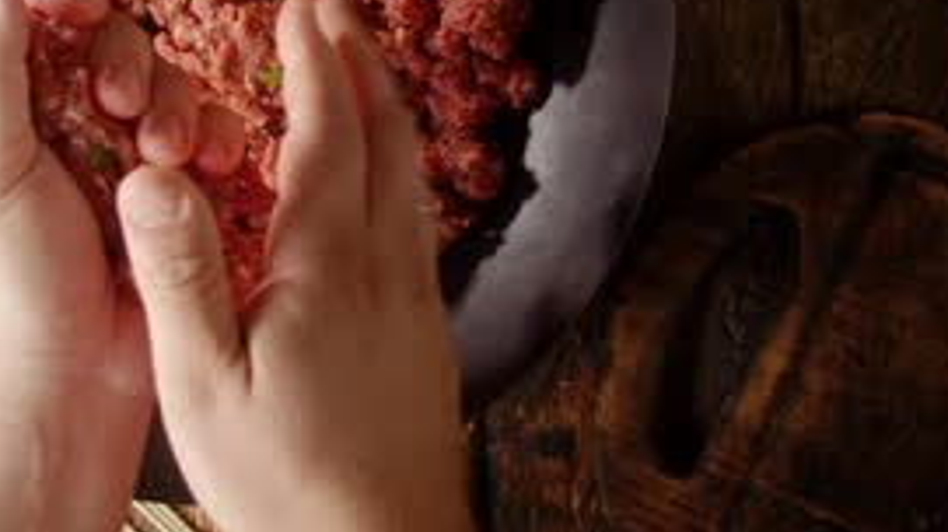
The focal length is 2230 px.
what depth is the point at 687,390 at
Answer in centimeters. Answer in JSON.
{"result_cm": 70.6}
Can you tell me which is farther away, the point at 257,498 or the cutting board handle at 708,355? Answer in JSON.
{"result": "cutting board handle at 708,355"}
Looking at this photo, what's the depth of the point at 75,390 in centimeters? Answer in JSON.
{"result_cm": 56.2}
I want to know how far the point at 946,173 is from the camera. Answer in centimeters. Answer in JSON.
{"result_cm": 69.2}
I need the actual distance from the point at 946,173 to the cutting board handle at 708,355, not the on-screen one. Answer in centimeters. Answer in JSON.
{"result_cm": 9.4}
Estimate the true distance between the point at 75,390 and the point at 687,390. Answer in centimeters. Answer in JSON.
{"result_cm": 21.8}
